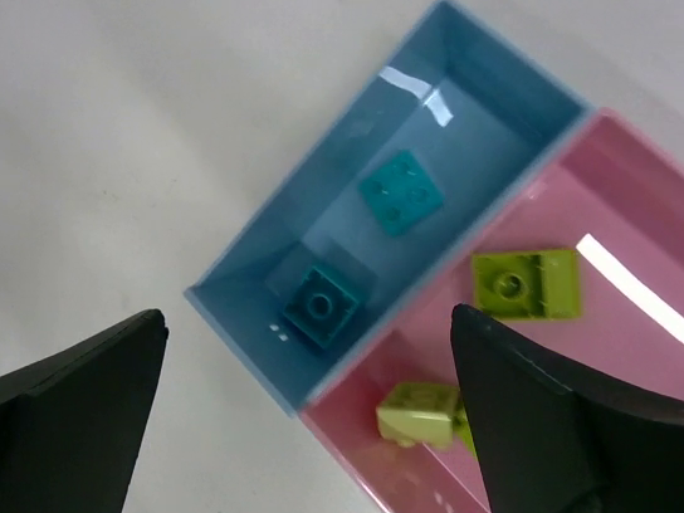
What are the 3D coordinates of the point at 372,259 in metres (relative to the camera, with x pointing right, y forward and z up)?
(0.016, 0.271, -0.002)

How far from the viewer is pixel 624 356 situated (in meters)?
0.236

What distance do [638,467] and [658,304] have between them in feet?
0.662

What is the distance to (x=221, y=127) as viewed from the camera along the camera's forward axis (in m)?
0.299

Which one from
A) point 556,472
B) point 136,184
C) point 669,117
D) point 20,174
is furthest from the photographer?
point 20,174

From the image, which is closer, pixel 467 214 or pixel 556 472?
pixel 556 472

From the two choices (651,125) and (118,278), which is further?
(118,278)

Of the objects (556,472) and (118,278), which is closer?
(556,472)

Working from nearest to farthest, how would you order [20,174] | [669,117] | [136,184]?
[669,117] < [136,184] < [20,174]

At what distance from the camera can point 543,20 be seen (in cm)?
24.8

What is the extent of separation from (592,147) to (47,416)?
0.211 metres

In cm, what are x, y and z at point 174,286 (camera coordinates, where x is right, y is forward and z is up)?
(-10.6, 30.9, -1.9)

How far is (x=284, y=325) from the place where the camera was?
264 millimetres

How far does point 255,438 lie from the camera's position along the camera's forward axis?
0.294 m

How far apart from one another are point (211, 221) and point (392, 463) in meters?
0.171

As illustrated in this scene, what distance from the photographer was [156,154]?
313 mm

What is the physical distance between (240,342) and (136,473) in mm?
170

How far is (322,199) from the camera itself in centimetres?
26.0

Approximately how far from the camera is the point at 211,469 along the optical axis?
30.2 centimetres

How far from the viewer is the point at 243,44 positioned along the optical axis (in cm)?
29.4

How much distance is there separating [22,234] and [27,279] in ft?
0.107

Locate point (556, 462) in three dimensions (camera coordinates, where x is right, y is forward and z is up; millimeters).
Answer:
(36, 84, -34)

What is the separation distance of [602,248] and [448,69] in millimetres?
116
